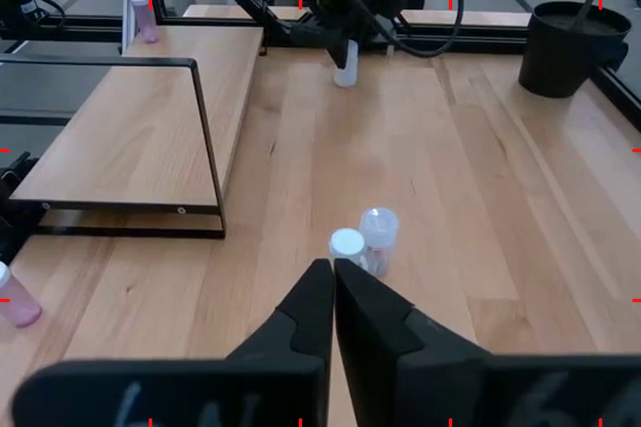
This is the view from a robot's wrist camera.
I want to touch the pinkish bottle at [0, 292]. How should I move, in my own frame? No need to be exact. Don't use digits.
twenty-four centimetres to the left, then ten centimetres down, then fifteen centimetres forward

